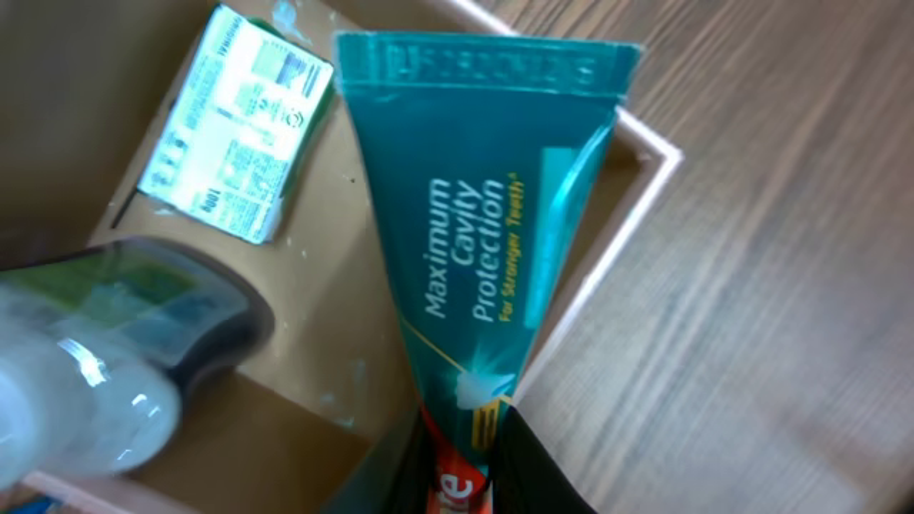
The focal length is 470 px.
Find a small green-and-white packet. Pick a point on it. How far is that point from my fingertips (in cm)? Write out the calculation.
Where the fingertips would meet: pixel (454, 423), depth ≈ 9.5 cm
Small green-and-white packet: pixel (234, 129), depth ≈ 19.8 cm
Forward = object depth − fingertip depth = 19.8 − 9.5 = 10.3 cm
Right of the fingertips ≈ -9.5 cm
Down from the fingertips ≈ -8.9 cm
Distance = √(forward² + right² + down²) = √(10.3² + (-9.5)² + (-8.9)²) = 16.6 cm
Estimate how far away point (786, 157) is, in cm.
24.1
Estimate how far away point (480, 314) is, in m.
0.068
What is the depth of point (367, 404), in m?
0.252
